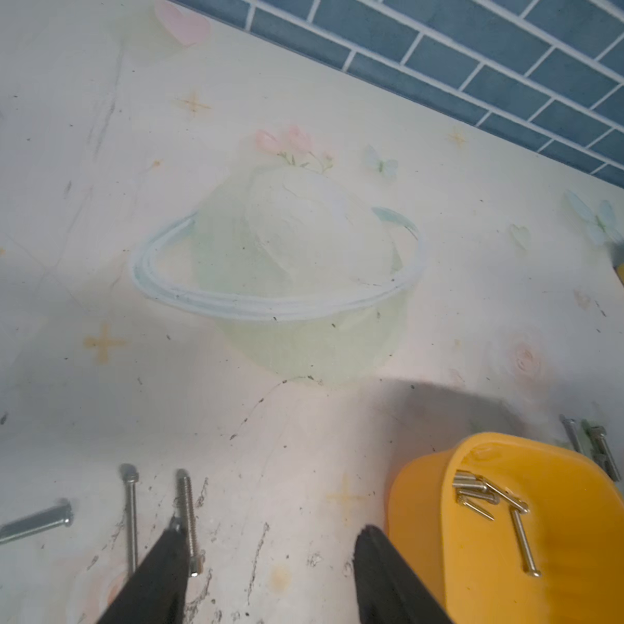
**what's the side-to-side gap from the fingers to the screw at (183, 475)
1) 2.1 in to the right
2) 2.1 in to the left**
2

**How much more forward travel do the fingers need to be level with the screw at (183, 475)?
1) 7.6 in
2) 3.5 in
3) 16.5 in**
2

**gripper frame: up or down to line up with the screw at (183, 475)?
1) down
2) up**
1

